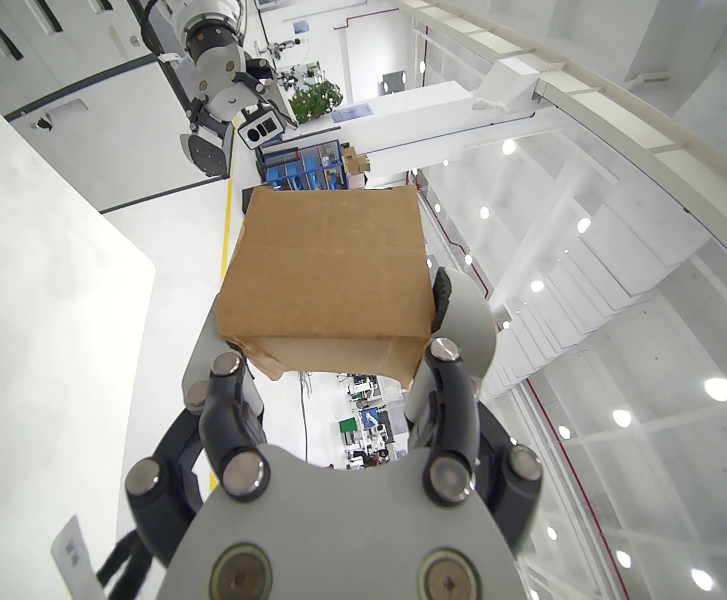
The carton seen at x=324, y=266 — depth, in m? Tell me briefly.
Looks like 0.11 m.
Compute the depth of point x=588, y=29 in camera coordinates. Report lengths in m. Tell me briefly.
3.00 m from the camera.
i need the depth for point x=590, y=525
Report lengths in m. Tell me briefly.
The camera is 3.96 m from point x=590, y=525.
